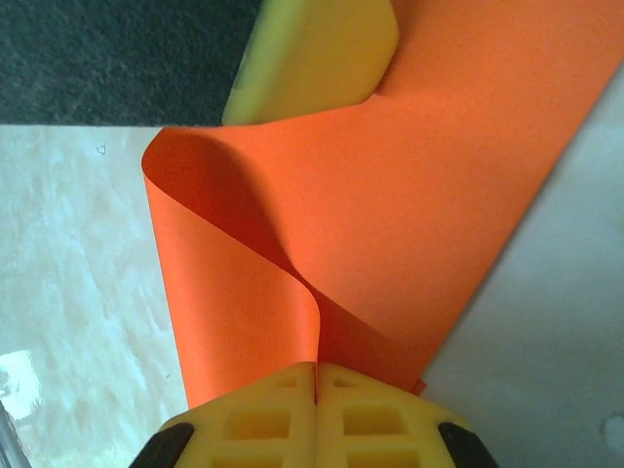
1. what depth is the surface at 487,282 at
0.073 m
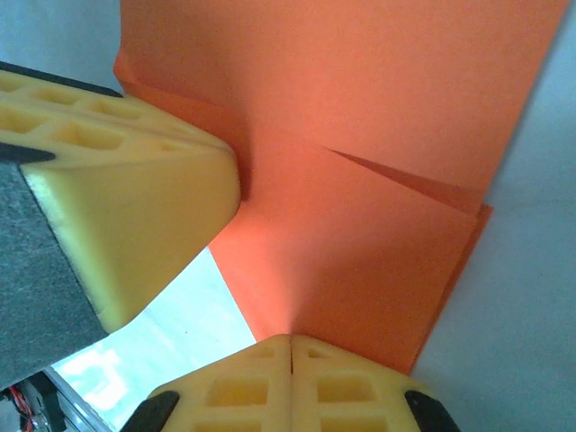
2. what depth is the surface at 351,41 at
0.061 m
